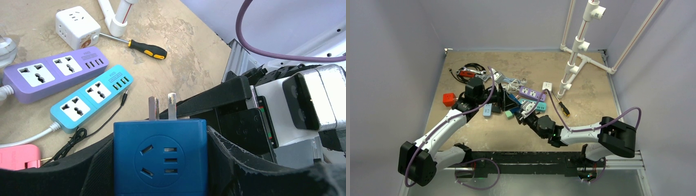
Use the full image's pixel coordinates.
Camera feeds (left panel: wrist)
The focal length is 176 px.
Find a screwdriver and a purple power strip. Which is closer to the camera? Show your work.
Screwdriver: pixel (147, 48), depth: about 43.7 cm
Purple power strip: pixel (53, 73), depth: about 27.4 cm
Depths: 27.4 < 43.7
Closer: purple power strip
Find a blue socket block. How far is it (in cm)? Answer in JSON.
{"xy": [160, 141], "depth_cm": 10.9}
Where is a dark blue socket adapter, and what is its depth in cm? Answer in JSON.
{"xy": [159, 157], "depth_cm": 10.8}
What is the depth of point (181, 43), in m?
0.553
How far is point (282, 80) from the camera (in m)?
0.154
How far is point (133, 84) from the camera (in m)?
0.403
